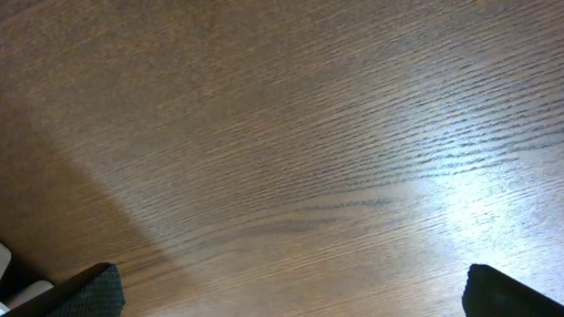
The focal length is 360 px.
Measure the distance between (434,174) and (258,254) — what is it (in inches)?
4.78

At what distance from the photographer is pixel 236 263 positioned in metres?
0.24

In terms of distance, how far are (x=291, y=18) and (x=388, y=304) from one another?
20.9 centimetres

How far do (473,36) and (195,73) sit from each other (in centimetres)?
13.8

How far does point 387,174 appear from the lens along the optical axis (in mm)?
209

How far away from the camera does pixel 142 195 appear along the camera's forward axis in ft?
0.71

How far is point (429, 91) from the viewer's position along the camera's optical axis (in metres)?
0.18

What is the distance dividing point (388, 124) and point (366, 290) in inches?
5.04

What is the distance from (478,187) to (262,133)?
0.438 ft

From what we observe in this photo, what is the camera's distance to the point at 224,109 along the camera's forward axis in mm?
189

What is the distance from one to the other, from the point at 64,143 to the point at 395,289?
231 millimetres

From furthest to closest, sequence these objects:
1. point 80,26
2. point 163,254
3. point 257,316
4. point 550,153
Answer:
point 257,316 > point 163,254 > point 550,153 > point 80,26

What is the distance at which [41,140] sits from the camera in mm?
198

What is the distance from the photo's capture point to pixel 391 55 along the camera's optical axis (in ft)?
0.58

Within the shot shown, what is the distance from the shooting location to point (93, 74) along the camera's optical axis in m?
0.18

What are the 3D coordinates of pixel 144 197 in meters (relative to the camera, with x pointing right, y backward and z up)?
(-0.082, -0.217, -0.023)

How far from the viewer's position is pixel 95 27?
0.556ft

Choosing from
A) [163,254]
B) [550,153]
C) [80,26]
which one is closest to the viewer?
[80,26]

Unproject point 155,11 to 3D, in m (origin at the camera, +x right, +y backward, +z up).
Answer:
(-0.059, -0.166, 0.068)

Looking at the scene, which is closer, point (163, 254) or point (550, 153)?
point (550, 153)

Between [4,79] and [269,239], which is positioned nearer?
[4,79]

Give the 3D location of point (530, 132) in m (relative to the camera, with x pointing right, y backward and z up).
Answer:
(0.138, -0.195, 0.014)

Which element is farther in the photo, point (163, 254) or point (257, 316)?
point (257, 316)
